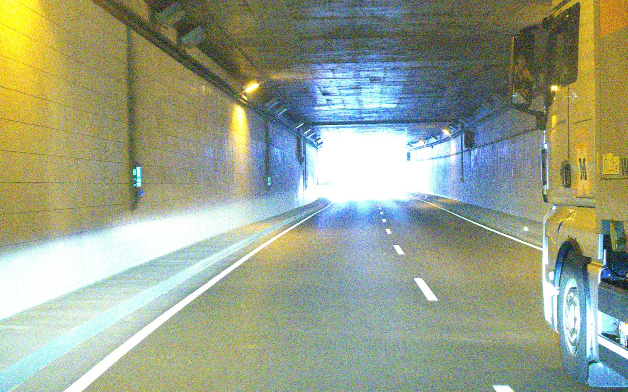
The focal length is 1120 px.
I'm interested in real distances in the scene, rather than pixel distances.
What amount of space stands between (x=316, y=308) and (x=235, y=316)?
1128mm

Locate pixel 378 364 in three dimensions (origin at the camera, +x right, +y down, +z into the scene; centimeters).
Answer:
(55, 141, 923)

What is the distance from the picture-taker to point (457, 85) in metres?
38.1

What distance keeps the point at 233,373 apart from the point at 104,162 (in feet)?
21.1

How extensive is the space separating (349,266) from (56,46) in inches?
347

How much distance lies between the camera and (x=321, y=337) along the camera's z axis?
1073 cm

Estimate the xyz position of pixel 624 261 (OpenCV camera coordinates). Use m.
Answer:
(2.16, 0.48, 7.74)

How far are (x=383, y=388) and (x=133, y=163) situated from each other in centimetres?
908

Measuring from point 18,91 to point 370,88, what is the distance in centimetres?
2827

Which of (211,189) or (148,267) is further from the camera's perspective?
(211,189)

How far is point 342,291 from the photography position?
15.2 metres

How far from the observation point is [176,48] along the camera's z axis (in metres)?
20.0

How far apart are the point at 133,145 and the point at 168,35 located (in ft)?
11.4

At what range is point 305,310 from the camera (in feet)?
41.9

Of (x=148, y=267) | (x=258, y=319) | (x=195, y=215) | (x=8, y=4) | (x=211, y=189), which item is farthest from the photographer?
(x=211, y=189)

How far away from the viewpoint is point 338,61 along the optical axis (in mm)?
29733

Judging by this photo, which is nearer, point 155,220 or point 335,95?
point 155,220

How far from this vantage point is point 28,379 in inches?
320

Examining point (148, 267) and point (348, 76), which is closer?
point (148, 267)

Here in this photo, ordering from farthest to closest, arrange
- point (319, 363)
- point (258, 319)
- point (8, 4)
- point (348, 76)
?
point (348, 76)
point (258, 319)
point (8, 4)
point (319, 363)

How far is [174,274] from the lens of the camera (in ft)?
53.3

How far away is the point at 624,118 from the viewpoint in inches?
275

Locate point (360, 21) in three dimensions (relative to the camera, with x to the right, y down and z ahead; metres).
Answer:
(0.97, -3.36, 22.18)
